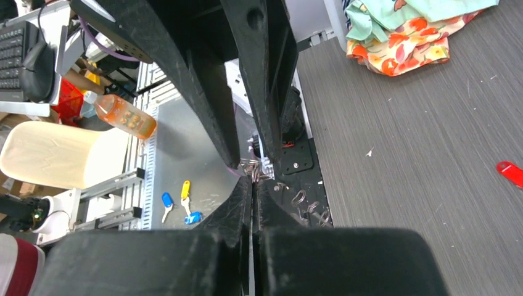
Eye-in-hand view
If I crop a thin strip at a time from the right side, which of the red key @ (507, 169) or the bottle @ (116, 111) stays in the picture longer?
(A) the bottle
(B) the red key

(A)

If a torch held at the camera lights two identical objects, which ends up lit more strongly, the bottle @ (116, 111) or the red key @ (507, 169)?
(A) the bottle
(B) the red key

(B)

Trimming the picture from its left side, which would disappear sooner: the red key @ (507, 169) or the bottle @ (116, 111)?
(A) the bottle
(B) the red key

(A)

